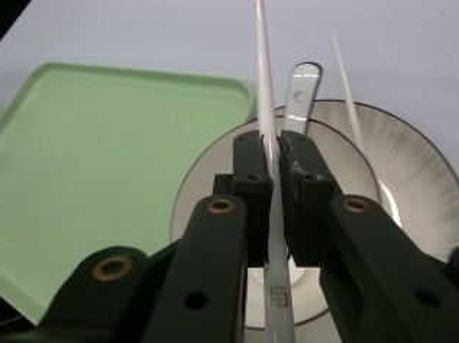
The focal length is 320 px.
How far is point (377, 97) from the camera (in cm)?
24.9
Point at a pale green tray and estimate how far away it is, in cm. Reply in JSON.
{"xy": [91, 155], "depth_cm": 34.5}
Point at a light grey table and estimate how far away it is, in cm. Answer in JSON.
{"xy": [416, 54], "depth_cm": 25.2}
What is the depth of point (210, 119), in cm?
29.9
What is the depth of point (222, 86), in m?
0.309
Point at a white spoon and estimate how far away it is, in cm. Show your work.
Position in the image: (303, 90)
Edges: (288, 93), (314, 99)
Apparent size = sqrt((314 - 288)^2 + (99 - 93)^2) = 27 px
True size: about 1.5 cm
Distance from the camera = focal length * true size / apparent size = 320 * 1.5 / 27 = 17.8 cm
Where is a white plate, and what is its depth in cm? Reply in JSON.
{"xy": [410, 170], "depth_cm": 20.4}
